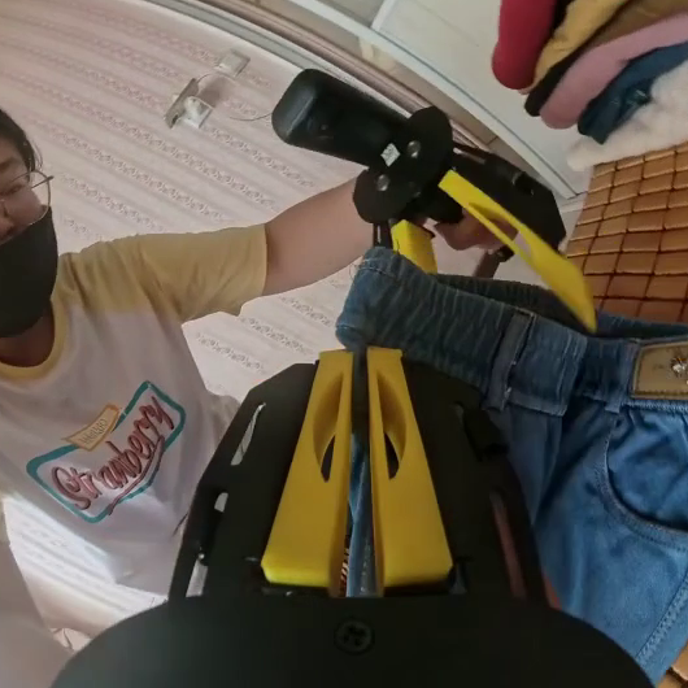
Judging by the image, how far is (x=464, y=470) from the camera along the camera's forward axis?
74 mm

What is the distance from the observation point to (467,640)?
0.04m

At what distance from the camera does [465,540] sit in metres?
0.06

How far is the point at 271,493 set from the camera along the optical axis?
0.07 metres

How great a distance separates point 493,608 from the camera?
1.74 inches

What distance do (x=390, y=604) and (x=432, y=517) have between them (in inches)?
0.86

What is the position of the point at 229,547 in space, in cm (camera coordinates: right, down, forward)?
(-2.2, 3.8, 6.1)

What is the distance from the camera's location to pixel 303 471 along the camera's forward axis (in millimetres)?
76

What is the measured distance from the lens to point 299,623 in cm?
4.4

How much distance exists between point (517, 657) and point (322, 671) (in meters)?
0.03

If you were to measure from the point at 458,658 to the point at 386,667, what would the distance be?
1.1 cm

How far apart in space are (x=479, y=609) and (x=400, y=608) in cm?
1.2

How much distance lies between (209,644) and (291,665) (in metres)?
0.01

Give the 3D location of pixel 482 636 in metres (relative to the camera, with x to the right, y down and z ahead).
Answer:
(0.020, 0.043, 0.041)

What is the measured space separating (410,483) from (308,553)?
2.5 cm

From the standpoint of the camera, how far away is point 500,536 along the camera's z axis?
0.199ft

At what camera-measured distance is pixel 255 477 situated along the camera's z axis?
75 millimetres

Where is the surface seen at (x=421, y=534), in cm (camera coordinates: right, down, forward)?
(1.4, 3.6, 6.2)
